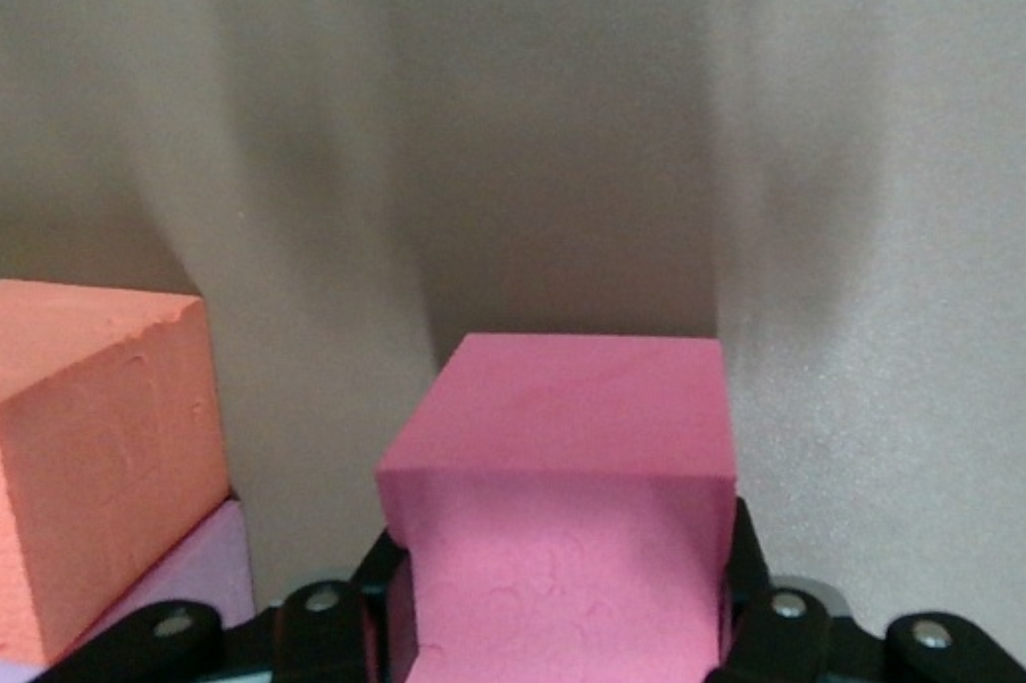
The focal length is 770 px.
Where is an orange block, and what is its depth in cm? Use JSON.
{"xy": [105, 462], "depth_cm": 16.6}
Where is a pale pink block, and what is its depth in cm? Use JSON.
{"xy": [206, 567], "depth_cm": 20.1}
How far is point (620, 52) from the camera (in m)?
0.167
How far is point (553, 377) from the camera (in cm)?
15.9
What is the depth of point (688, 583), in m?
0.127
